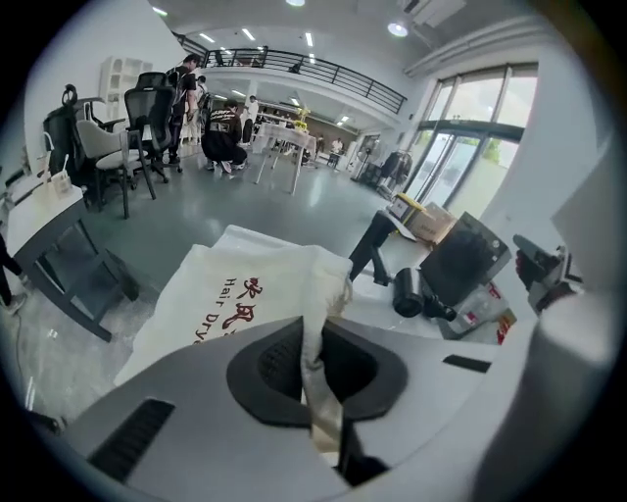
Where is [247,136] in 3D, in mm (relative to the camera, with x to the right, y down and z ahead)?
(-1892, -3273, 3644)

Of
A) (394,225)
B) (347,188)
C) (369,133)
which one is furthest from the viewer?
(369,133)

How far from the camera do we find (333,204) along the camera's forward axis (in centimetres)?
205.7

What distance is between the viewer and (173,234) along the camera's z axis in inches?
30.44

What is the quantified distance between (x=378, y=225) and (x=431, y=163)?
14.039ft

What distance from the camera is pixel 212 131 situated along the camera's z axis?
1.296 metres

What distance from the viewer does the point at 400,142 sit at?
3.647m

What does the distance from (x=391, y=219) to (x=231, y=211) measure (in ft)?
4.182

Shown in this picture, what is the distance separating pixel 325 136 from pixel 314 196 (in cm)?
613.5

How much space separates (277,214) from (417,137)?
4.984 meters

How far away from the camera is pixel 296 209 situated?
1560 mm

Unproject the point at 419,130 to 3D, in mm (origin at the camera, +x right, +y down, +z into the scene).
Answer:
(3269, -3427, 3116)

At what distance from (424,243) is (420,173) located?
86.52 inches

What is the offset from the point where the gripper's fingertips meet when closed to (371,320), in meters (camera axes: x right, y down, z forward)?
(0.126, 0.110, 0.178)

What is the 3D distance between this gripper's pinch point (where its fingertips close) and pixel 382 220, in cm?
19.8

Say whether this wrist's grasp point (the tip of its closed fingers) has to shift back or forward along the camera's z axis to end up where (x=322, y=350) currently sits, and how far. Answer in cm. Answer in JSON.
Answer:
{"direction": "back", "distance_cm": 2.9}

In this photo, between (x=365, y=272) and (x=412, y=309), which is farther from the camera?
(x=365, y=272)

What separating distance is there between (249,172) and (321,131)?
5.998 meters

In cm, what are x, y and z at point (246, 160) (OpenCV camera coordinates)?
(-109.1, -145.5, 219.9)

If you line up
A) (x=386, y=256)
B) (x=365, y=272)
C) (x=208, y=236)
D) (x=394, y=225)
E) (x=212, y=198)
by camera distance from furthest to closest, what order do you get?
(x=386, y=256) → (x=212, y=198) → (x=208, y=236) → (x=365, y=272) → (x=394, y=225)

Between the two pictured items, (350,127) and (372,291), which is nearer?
(372,291)

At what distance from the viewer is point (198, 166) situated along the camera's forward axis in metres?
1.751

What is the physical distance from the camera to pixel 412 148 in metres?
3.437

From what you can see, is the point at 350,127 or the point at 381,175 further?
the point at 350,127

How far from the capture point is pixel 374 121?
4291 mm

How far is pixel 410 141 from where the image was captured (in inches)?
135.57

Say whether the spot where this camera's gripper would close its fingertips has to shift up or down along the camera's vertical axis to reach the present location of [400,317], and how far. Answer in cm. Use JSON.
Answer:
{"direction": "down", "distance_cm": 12.4}
